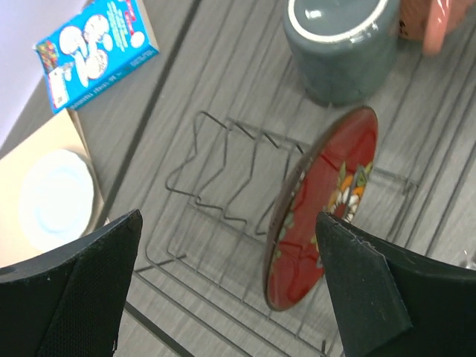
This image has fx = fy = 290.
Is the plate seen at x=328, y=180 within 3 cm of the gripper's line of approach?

No

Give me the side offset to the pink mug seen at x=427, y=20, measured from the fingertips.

Right by 14.8 cm

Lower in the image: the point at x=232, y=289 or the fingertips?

The point at x=232, y=289

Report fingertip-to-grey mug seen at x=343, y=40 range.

14.9 cm

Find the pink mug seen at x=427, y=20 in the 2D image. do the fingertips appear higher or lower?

Lower

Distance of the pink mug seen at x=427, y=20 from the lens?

21.9 cm

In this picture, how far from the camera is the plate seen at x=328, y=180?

20.0 cm

